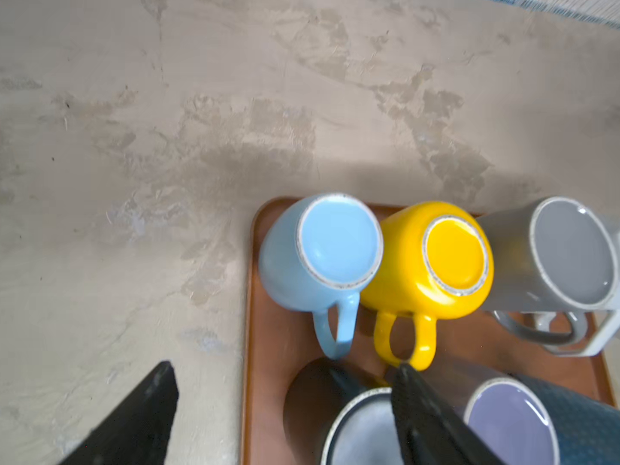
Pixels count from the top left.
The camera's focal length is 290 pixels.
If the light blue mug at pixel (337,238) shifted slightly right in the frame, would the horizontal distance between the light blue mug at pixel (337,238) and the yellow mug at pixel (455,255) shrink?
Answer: Yes
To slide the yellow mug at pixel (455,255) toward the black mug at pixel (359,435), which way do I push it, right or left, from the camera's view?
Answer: Left
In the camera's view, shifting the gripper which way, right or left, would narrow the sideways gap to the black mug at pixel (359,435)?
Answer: Right
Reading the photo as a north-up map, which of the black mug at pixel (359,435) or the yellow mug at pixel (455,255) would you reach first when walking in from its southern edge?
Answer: The black mug
